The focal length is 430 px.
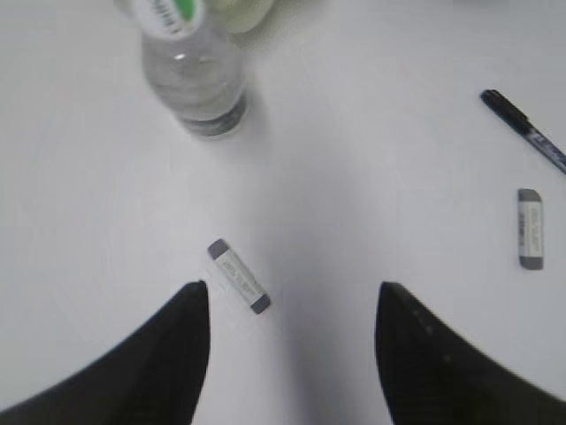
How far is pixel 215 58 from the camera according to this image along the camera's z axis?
229mm

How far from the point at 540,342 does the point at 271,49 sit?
328 mm

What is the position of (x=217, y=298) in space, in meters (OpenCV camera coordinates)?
(-0.053, 0.082, 0.349)

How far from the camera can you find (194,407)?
10.3 centimetres

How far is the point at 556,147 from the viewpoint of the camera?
0.370 meters

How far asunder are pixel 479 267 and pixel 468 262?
0.010 metres

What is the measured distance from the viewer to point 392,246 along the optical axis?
0.359 m

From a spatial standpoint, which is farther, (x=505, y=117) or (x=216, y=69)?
(x=505, y=117)

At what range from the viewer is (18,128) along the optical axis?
349 mm

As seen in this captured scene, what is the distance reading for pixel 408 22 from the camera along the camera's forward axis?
0.370m

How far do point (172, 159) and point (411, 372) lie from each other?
294 mm

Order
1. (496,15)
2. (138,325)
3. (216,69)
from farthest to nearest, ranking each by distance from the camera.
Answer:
(496,15)
(138,325)
(216,69)

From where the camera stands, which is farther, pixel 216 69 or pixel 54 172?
pixel 54 172

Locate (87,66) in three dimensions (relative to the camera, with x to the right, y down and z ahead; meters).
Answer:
(-0.158, -0.105, 0.354)

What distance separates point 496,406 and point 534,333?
0.351 meters

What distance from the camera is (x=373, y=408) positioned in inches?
13.74

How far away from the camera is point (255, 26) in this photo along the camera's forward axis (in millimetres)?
363
